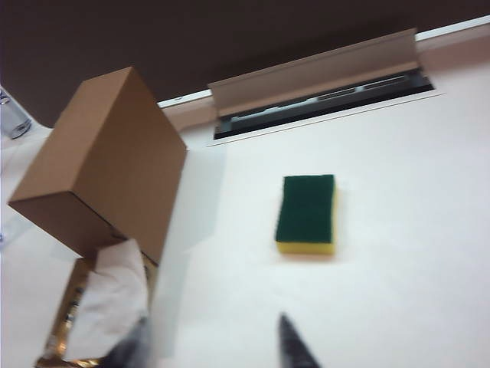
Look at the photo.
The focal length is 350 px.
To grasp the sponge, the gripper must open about 6.5 centimetres.
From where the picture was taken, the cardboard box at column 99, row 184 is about 40.3 centimetres away.
